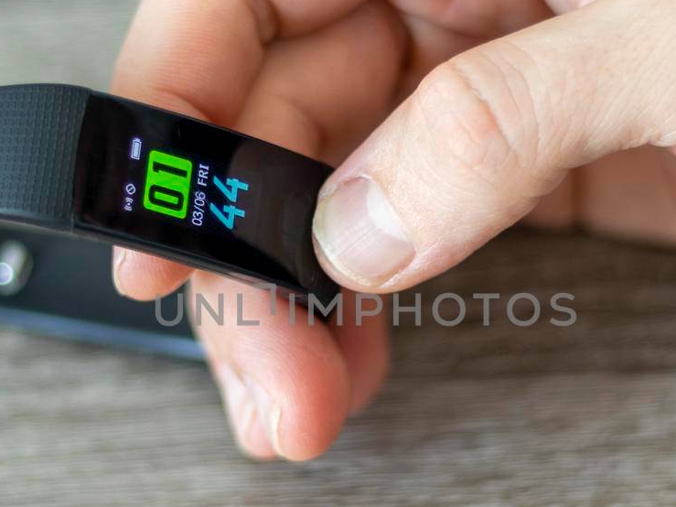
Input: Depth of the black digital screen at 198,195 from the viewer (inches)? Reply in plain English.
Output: The estimated depth of the black digital screen at 198,195 from the camera is 8.1 inches.
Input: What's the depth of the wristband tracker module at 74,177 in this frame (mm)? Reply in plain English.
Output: The depth of the wristband tracker module at 74,177 is 195 millimeters.
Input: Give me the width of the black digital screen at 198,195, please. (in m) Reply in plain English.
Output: Side to side, the width of the black digital screen at 198,195 is about 0.021 meters.
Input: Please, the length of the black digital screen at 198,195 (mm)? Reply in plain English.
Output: The longest visible dimension of the black digital screen at 198,195 is 44 millimeters.
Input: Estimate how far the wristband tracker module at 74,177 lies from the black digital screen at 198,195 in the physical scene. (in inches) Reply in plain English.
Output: Taking depth into account, the black digital screen at 198,195 and the wristband tracker module at 74,177 are 0.8 inches apart.
